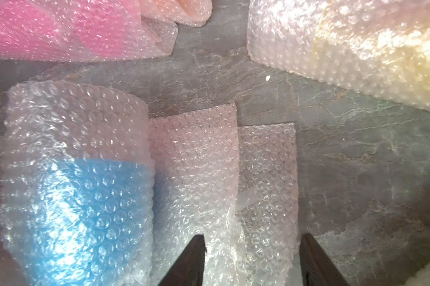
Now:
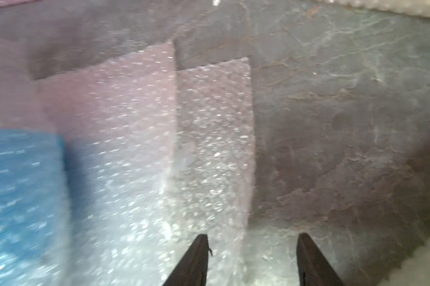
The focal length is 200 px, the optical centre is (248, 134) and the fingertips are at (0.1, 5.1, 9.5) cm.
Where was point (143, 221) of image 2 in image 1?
[207, 247]
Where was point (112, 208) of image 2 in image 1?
[183, 233]
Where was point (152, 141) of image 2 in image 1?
[219, 181]
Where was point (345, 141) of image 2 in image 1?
[368, 195]
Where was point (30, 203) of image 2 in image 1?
[135, 220]
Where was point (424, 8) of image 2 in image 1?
[416, 102]
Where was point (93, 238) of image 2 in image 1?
[166, 257]
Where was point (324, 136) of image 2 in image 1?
[351, 190]
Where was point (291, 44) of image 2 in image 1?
[325, 115]
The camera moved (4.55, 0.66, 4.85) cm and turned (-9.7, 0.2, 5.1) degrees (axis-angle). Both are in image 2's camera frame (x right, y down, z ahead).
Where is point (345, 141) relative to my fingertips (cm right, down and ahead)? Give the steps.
In image 1: (368, 195)
Lens distortion: small
Corrected for the turn = (368, 195) rotated by (9.7, -0.2, -5.1) degrees = (367, 149)
Parallax in x = 367 - 345 = 22 px
Pixels from centre = 367 - 248 = 119 px
Depth = (focal length × move right - pixels from centre × move ahead) / parallax = (200 × 4.55 - 119 × 4.85) / 22 = (910 - 577.15) / 22 = 332.85 / 22 = 15.1 cm
Right of the camera = (x - centre x) × depth / focal length = (345 - 248) × 15.1 / 200 = 7.3 cm
Down from the camera = (y - centre y) × depth / focal length = (141 - 134) × 15.1 / 200 = 0.5 cm
From the fingertips = (right, down, depth) - fingertips = (7.3, 0.5, 15.1) - (0.1, 5.1, 9.5) = (7.2, -4.6, 5.6) cm
Between the fingers? no
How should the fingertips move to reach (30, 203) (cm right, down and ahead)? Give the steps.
In image 1: (135, 220)
Lens distortion: small
Corrected for the turn = (135, 220) rotated by (9.7, -0.2, -5.1) degrees = (147, 191)
Parallax in x = 147 - 30 = 117 px
Pixels from centre = 147 - 248 = -101 px
Depth = (focal length × move right - pixels from centre × move ahead) / parallax = (200 × 4.55 - (-101) × 4.85) / 117 = (910 - (-489.85)) / 117 = 1399.85 / 117 = 12.0 cm
Right of the camera ≈ -13.2 cm
Down from the camera ≈ 3.9 cm
From the fingertips = (right, down, depth) - fingertips = (-13.2, 3.9, 12.0) - (0.1, 5.1, 9.5) = (-13.3, -1.2, 2.5) cm
Between the fingers? no
